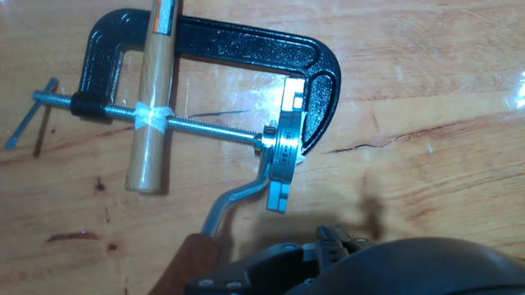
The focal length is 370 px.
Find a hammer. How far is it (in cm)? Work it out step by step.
Location: (152, 110)
Opposite edges: (138, 93), (168, 97)
Size in pixels = √((168 − 138)² + (97 − 93)²) = 30 px
Actual size ≈ 3.1 cm
Distance = focal length × actual size / size in pixels = 370 × 3.1 / 30 = 38.2 cm
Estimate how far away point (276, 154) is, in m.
0.352
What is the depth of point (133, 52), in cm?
44.5
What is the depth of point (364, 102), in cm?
43.8
